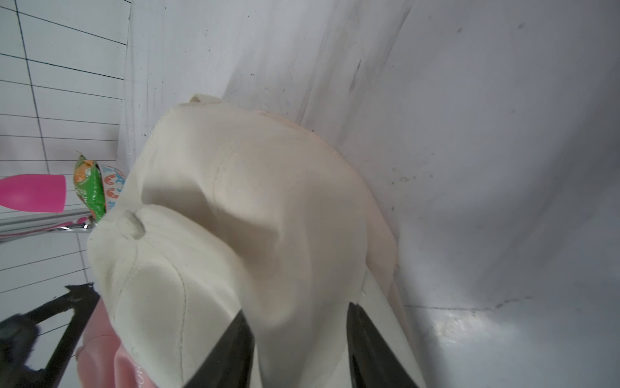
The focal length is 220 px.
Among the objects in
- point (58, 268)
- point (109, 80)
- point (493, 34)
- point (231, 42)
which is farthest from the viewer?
point (58, 268)

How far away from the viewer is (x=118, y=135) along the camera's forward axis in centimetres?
55.7

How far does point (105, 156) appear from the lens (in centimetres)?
61.9

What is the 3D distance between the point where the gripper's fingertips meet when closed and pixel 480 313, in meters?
0.083

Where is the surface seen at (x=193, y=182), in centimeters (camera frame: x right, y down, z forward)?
(-5.5, -0.5, 11.1)

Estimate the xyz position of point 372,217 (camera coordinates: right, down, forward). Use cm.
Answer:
(4.1, 1.3, 12.8)

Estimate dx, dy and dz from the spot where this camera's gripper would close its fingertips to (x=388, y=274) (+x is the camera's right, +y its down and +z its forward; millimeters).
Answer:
(50, -7, 32)

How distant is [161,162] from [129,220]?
1.73 inches

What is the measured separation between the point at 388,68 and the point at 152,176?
0.150 m

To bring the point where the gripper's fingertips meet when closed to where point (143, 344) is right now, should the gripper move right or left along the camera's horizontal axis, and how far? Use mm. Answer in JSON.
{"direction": "left", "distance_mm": 94}

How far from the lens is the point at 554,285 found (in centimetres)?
8.5

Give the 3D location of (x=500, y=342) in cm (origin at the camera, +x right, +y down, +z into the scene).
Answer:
(9.0, 6.2, 9.8)

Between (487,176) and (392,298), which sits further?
(392,298)

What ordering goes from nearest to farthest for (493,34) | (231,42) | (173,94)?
(493,34) → (231,42) → (173,94)

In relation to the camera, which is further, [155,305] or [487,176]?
[155,305]

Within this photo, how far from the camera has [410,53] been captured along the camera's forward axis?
10.8 cm

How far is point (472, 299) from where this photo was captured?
10.3 cm

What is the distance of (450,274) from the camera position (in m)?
0.108

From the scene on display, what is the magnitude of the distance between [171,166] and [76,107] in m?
0.588

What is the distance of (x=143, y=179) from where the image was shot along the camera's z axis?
0.469 feet

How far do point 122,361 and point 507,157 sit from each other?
327 mm

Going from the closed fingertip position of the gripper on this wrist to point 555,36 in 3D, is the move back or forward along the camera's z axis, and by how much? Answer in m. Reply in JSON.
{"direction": "back", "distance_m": 0.018}

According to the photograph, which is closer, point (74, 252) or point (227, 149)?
point (227, 149)

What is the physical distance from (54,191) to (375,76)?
2.247 ft

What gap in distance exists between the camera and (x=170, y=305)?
12.7cm

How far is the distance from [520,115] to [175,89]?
1.145 feet

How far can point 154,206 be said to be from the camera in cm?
12.5
